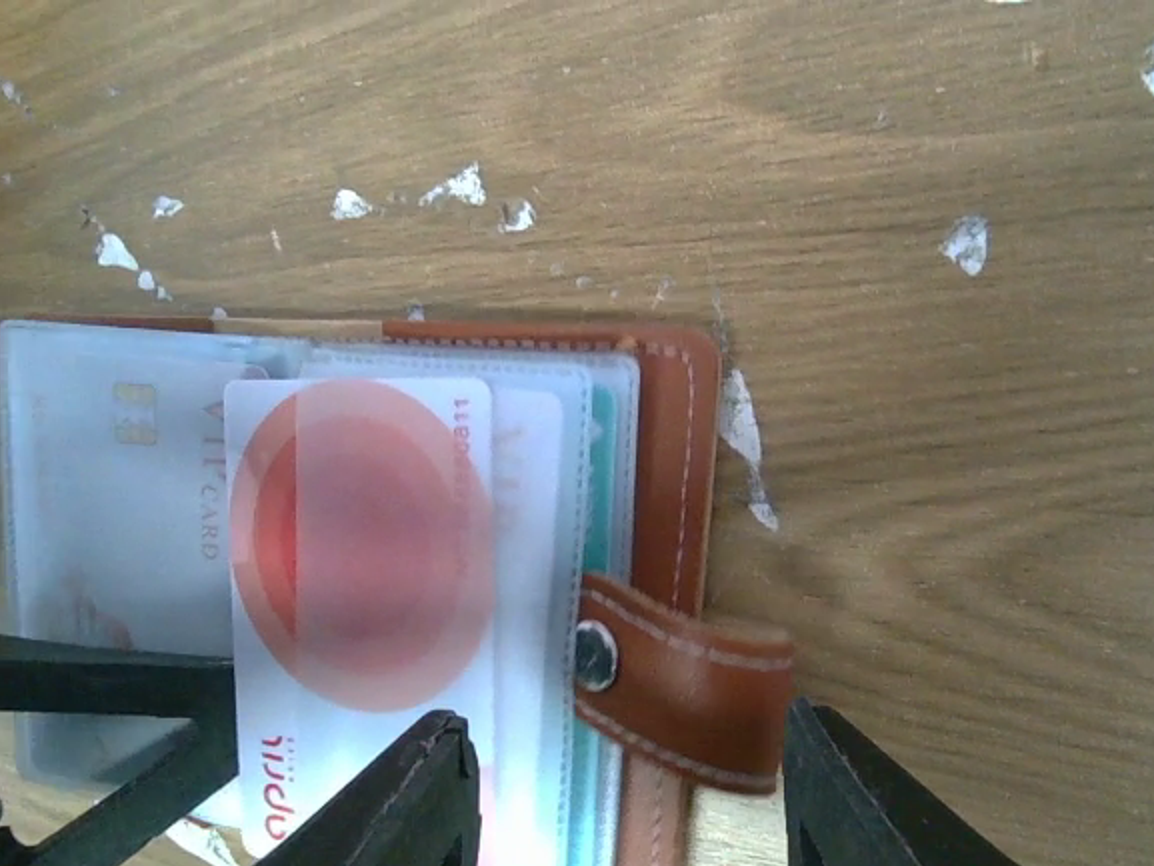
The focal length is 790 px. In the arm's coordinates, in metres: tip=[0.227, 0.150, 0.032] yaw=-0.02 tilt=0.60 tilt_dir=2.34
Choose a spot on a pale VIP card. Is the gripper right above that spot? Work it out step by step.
Pale VIP card: pixel (359, 479)
Spot straight below the gripper: (658, 729)
Gap right in the image ≈ -0.049 m
Gap up in the image ≈ 0.033 m
Image right, in the arm's axes = (cos(yaw), sin(yaw)) = (cos(-0.02), sin(-0.02)) = (1.000, -0.020)
Image up, in the arm's axes = (-sin(yaw), cos(yaw)) = (0.020, 1.000)
Move = gap right · image right + gap up · image up = -0.049 · (1.000, -0.020) + 0.033 · (0.020, 1.000) = (-0.048, 0.034) m
Target = tip + move = (0.227, 0.150) + (-0.048, 0.034) = (0.179, 0.184) m
Length of the move = √((-0.048)² + 0.034²) = 0.059 m
Lined up (within 0.02 m)? 0.059 ≥ 0.02, so no
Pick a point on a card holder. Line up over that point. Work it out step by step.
Card holder: pixel (693, 695)
Spot straight below the gripper: (658, 729)
Gap right in the image ≈ 0.005 m
Gap up in the image ≈ 0.006 m
Image right, in the arm's axes = (cos(yaw), sin(yaw)) = (cos(-0.02), sin(-0.02)) = (1.000, -0.020)
Image up, in the arm's axes = (-sin(yaw), cos(yaw)) = (0.020, 1.000)
Move = gap right · image right + gap up · image up = 0.005 · (1.000, -0.020) + 0.006 · (0.020, 1.000) = (0.005, 0.006) m
Target = tip + move = (0.227, 0.150) + (0.005, 0.006) = (0.232, 0.156) m
Length of the move = √(0.005² + 0.006²) = 0.008 m
Lined up to begin with (within 0.02 m)? 0.008 < 0.02, so yes
